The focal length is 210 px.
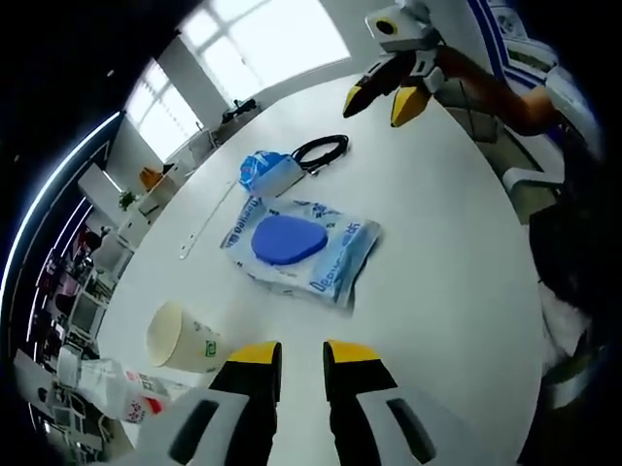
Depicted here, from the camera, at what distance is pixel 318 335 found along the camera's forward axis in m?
0.183

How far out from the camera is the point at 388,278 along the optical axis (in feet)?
0.615

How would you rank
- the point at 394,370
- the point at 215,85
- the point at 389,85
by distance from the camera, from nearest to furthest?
the point at 394,370
the point at 389,85
the point at 215,85

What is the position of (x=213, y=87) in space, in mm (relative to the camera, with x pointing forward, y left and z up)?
(2121, 1386, 2355)

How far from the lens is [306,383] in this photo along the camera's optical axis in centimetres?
15.6

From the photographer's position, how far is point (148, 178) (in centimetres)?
264.1

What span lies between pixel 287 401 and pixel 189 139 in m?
4.295

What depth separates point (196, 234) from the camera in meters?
0.436

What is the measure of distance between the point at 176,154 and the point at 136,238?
6.159ft

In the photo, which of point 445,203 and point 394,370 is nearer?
point 394,370

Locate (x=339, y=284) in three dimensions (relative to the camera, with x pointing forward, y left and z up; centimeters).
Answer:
(18.8, -3.0, -3.5)

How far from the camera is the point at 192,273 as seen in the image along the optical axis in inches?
13.51

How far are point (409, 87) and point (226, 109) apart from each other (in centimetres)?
324.8

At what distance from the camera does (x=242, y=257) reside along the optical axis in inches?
10.49

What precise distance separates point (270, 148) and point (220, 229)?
340mm

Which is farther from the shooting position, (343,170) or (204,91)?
(204,91)

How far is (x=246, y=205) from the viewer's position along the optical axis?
318 mm

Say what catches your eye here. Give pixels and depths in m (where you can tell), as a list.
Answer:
- blue-and-white pack (267,172): 0.343 m
- coiled black cable (321,152)
- white table (437,253): 0.176 m
- paper cup (180,338): 0.141 m
- thin white strip (204,223): 0.450 m
- water bottle (120,387)
